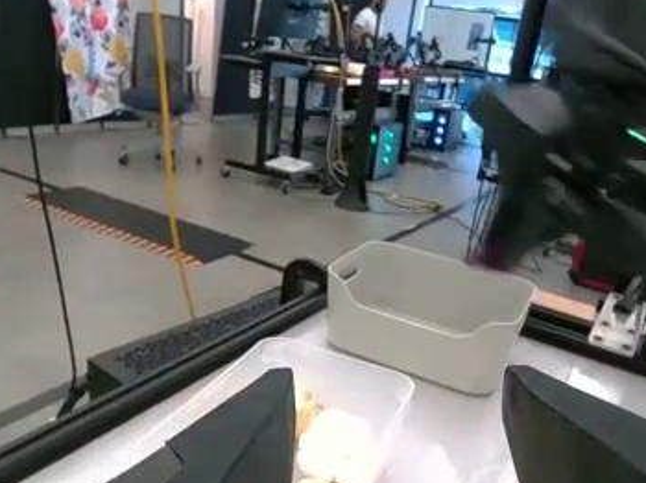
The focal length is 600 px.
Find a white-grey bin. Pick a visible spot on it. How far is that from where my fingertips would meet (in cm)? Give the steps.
Where the fingertips would meet: at (396, 402), depth ≈ 11.0 cm
White-grey bin: at (395, 329), depth ≈ 57.4 cm
Ahead = object depth - fingertip depth = 57.4 - 11.0 = 46.4 cm
Right of the fingertips ≈ 4.3 cm
Down from the fingertips ≈ 1.0 cm
Total distance = √(ahead² + right² + down²) = √(46.4² + 4.3² + 1.0²) = 46.6 cm
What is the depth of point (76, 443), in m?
0.430
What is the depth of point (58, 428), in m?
0.428
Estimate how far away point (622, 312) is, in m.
0.751
